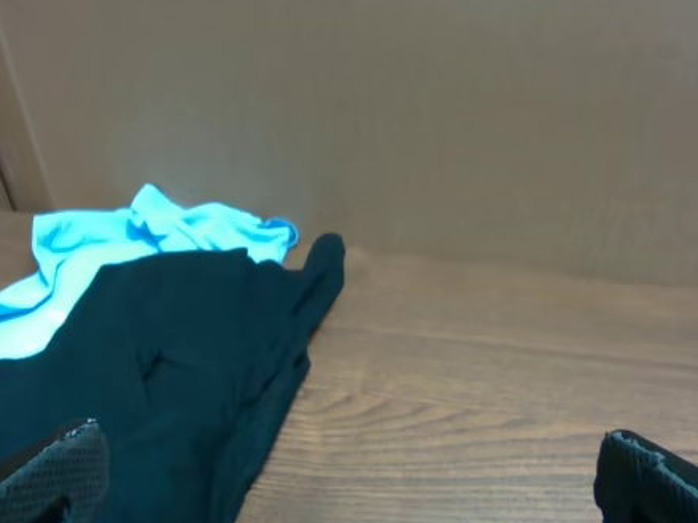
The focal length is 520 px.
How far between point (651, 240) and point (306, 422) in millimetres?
445

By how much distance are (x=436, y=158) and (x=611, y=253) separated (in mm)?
237

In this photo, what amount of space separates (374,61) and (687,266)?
0.428 m

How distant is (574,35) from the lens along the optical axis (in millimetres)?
477

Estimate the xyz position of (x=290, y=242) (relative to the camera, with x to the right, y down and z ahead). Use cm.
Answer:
(-6.9, -2.2, 60.9)

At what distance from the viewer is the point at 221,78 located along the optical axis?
545 mm

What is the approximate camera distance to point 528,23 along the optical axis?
1.565 ft

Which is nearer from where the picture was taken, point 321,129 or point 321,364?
point 321,364

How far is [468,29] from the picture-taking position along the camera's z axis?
0.487m

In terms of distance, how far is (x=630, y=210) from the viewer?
0.561 m

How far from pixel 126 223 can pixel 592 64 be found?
0.528m

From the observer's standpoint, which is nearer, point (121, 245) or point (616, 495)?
point (616, 495)

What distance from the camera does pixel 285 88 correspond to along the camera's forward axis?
1.775ft

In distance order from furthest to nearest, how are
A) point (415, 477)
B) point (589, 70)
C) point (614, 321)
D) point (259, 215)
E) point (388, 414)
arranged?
point (259, 215)
point (614, 321)
point (589, 70)
point (388, 414)
point (415, 477)

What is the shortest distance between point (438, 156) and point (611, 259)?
0.793ft

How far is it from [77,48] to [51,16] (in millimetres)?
36

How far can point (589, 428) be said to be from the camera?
0.397 meters

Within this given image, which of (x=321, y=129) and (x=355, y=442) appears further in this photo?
(x=321, y=129)

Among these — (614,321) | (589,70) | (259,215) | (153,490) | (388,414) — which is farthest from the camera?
(259,215)

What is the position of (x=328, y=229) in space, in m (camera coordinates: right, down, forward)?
(-0.025, -0.038, 0.627)

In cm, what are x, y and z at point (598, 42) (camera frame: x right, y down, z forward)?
(23.3, -20.5, 47.7)

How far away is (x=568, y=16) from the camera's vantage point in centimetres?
46.9

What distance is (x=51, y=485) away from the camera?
7.8 centimetres
